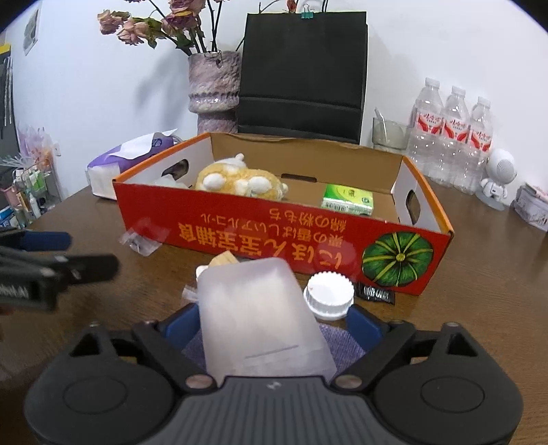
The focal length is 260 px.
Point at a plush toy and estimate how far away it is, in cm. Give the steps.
Location: (229, 175)
Opposite edges: (203, 169), (280, 180)
Apparent span = sqrt((280 - 203)^2 + (180 - 169)^2) = 78 px
Actual span: about 9.1 cm
Distance = focal length * actual span / apparent span = 260 * 9.1 / 78 = 30.3 cm
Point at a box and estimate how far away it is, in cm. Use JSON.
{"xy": [394, 248], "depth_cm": 18.5}
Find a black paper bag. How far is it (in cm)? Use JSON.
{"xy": [303, 68], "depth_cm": 40.1}
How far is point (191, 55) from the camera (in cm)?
43.2
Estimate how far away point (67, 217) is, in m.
0.32
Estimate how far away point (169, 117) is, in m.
0.69
